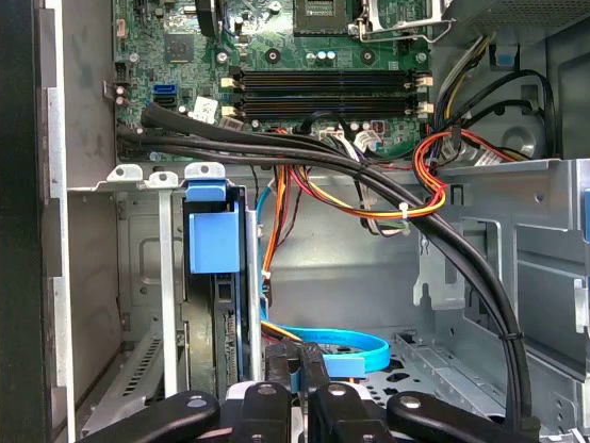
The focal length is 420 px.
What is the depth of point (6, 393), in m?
0.16
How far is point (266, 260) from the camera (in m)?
0.27
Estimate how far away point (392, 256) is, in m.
0.35
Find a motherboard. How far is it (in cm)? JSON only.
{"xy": [277, 59], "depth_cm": 32.3}
